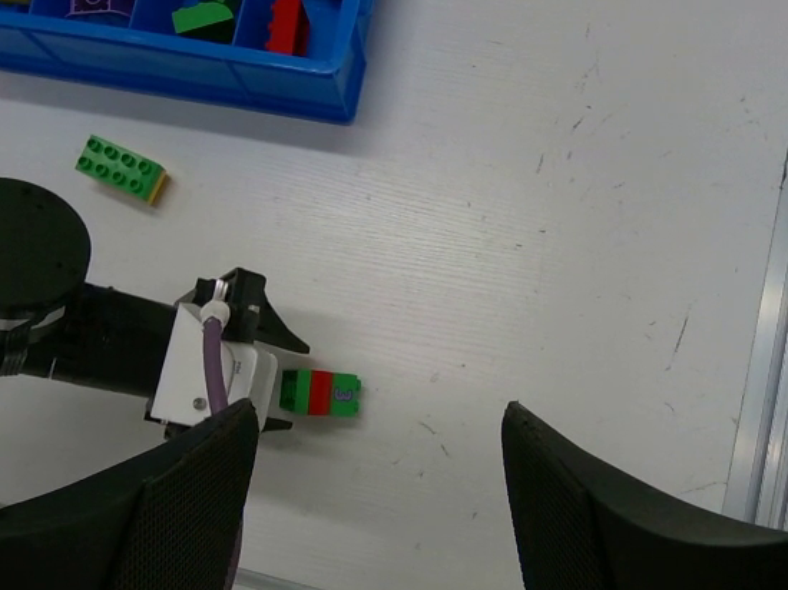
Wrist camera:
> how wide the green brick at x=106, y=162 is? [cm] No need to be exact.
3 centimetres
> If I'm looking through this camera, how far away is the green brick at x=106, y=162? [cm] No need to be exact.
45 centimetres
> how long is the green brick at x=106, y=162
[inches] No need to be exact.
3 inches
